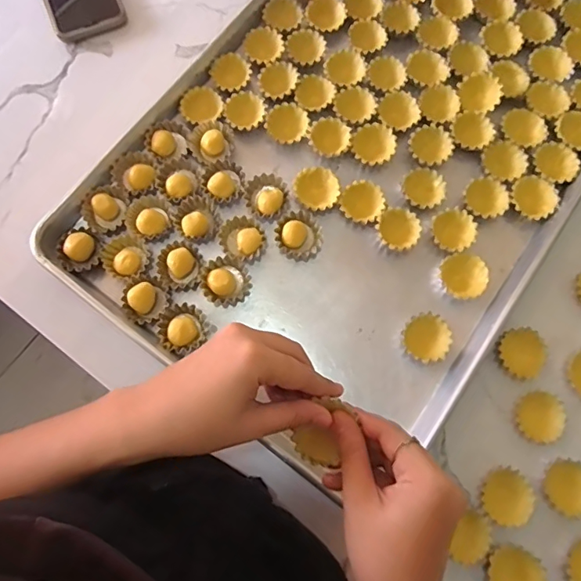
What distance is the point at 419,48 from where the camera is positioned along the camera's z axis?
0.506 m

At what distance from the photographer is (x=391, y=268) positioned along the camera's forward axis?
1.565 feet

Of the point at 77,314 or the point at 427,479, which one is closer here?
the point at 427,479

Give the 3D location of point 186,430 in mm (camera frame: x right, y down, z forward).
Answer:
(-57, 75, 269)

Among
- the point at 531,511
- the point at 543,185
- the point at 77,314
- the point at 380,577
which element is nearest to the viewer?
the point at 380,577

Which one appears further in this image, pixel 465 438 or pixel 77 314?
pixel 77 314

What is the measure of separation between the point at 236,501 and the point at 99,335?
0.302m

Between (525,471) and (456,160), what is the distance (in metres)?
0.295

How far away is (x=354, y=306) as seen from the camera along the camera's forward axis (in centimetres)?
46.6

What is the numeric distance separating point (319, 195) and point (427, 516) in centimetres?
30.4

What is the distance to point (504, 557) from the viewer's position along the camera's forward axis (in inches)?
16.18

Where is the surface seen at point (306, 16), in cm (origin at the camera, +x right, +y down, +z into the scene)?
(1.8, -30.7, 51.6)

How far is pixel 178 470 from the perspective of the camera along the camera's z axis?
13.04 inches

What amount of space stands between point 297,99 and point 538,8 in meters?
0.296

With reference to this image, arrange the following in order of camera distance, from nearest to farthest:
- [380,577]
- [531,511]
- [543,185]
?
[380,577] → [531,511] → [543,185]

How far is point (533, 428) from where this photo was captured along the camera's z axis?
430mm

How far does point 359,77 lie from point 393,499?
408 millimetres

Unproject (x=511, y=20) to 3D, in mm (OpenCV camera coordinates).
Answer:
(246, -301, 515)

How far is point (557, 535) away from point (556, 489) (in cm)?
3.5

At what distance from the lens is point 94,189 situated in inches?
18.58

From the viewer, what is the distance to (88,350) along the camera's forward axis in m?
0.561

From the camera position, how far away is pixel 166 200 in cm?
47.4
